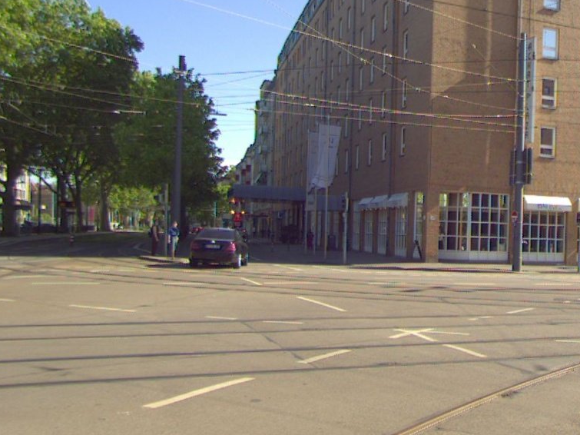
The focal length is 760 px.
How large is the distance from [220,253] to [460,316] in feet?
51.0

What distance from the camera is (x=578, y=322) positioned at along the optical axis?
1323 centimetres

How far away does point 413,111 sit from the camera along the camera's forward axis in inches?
1671

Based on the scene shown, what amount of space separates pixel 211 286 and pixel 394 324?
8.60 metres

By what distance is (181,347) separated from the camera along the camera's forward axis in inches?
393

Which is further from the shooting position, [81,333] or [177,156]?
[177,156]

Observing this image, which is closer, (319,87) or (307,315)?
(307,315)

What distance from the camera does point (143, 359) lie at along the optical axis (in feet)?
30.0

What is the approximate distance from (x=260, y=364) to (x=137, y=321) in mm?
4361

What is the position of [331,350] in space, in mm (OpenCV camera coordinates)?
(540, 1629, 9731)

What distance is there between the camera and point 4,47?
191 feet

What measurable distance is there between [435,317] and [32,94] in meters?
49.3

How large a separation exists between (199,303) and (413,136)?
28796mm

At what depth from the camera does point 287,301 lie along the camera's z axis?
1627cm

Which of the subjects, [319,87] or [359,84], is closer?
[359,84]

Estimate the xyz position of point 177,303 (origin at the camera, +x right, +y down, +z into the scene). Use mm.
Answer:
(-2149, 1650, 15675)

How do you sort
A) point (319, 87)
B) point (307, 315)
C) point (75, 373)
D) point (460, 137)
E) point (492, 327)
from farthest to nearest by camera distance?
point (319, 87) > point (460, 137) > point (307, 315) > point (492, 327) > point (75, 373)

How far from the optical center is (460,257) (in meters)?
41.2

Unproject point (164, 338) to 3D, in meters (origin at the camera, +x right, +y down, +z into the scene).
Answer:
(-1.66, 1.58, 10.74)

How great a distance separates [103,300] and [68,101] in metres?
49.8

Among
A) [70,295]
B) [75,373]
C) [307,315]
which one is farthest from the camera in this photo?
[70,295]

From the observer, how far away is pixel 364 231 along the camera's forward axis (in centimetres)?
5381

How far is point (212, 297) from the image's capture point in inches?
675
